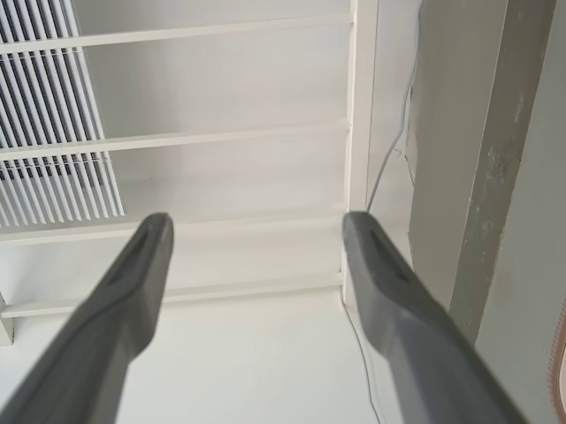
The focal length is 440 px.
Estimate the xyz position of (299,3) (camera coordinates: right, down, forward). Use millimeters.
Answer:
(38, -457, 926)

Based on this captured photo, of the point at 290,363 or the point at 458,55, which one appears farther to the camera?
the point at 290,363

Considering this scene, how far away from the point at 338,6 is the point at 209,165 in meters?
0.475

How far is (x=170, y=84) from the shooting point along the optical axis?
98.3cm

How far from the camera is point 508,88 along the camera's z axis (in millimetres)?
676

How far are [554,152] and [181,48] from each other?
2.413 ft

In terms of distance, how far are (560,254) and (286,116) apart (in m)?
0.628

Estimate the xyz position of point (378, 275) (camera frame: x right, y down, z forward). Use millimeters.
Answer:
(19, 12, 89)

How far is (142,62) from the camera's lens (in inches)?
37.33

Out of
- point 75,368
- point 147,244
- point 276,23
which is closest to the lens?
point 75,368

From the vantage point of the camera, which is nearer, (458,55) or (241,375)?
(458,55)

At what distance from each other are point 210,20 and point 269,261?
575mm

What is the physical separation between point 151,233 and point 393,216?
105.8 centimetres

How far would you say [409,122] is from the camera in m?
1.025

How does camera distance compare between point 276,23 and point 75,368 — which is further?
point 276,23

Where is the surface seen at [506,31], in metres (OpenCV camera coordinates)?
(0.322, -0.261, 0.631)

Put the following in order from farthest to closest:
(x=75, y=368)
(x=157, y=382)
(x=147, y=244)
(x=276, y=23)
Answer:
(x=157, y=382)
(x=276, y=23)
(x=147, y=244)
(x=75, y=368)

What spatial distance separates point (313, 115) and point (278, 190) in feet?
0.701

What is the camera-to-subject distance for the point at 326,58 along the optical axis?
3.263 ft

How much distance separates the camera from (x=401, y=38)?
95.8 centimetres

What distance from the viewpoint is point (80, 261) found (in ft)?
3.416

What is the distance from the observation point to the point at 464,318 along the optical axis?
92.4cm

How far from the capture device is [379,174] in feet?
3.606
